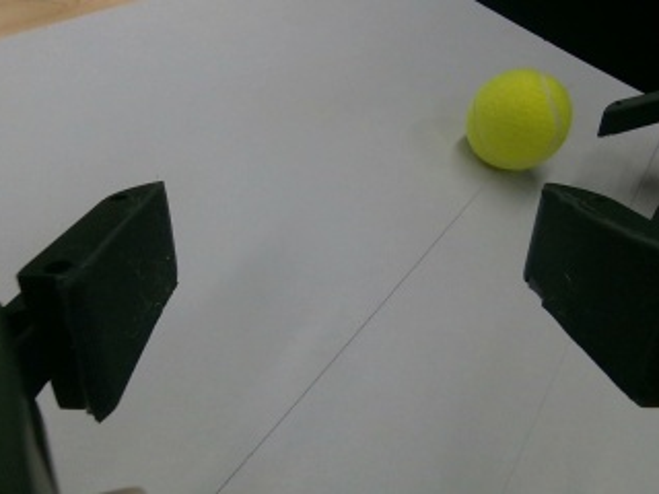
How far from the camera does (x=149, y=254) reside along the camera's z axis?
3.53 inches

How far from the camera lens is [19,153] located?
239mm

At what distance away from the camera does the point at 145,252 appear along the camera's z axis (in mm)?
88

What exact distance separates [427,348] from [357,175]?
120 millimetres

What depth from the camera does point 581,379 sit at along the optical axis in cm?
23.9

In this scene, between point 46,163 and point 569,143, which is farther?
point 569,143

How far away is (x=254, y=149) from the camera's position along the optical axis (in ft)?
0.920

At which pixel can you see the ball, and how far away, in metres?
[517,118], 0.283 metres

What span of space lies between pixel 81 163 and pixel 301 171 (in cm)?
12.5

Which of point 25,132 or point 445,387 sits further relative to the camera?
point 25,132

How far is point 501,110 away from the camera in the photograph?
286 mm

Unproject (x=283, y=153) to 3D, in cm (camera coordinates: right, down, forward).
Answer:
(-3.0, -6.0, 28.5)

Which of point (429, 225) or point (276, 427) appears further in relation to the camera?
point (429, 225)

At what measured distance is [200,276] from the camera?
0.220m

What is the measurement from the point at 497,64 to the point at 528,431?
34.8cm

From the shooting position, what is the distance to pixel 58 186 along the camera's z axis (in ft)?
0.761

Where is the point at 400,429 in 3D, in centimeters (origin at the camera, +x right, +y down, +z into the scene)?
(3.2, 8.1, 20.0)

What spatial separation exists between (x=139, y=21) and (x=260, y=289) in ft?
0.802
